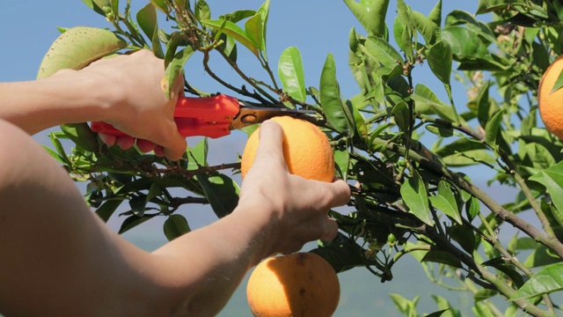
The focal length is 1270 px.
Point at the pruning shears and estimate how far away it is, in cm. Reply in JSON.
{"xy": [214, 115], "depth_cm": 112.2}
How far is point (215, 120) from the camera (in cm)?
112.8
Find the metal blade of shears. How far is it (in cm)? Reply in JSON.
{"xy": [262, 114], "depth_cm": 113.1}
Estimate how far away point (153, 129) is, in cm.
110.1
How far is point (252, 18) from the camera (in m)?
1.094
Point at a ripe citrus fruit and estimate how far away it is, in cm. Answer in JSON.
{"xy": [298, 150], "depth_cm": 104.5}
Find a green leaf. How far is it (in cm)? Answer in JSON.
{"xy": [78, 49], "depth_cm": 112.9}
